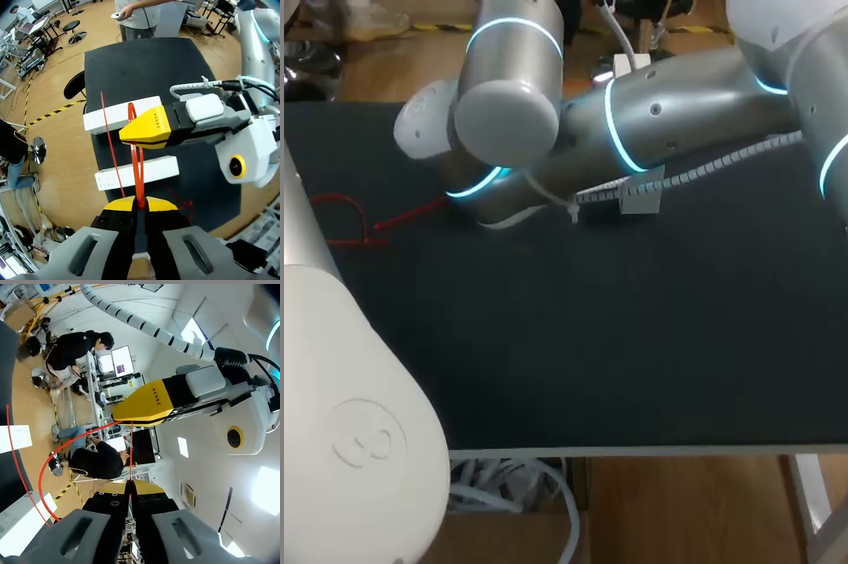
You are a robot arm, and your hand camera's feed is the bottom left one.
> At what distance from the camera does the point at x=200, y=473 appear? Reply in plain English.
The camera depth at the point at x=200, y=473 is 2.66 meters.
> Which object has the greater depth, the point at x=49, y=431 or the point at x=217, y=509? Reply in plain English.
Between the point at x=49, y=431 and the point at x=217, y=509, the one lying at greater depth is the point at x=217, y=509.
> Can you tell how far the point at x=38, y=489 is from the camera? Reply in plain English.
The camera is separated from the point at x=38, y=489 by 0.86 meters.
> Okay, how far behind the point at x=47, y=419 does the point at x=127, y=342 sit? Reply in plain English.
The offset in depth of the point at x=127, y=342 relative to the point at x=47, y=419 is 1.49 meters.
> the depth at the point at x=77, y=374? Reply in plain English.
The distance between the lens and the point at x=77, y=374 is 1.38 meters.
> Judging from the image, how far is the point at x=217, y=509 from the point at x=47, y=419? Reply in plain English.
The segment joining the point at x=217, y=509 and the point at x=47, y=419 has a length of 3.69 meters.
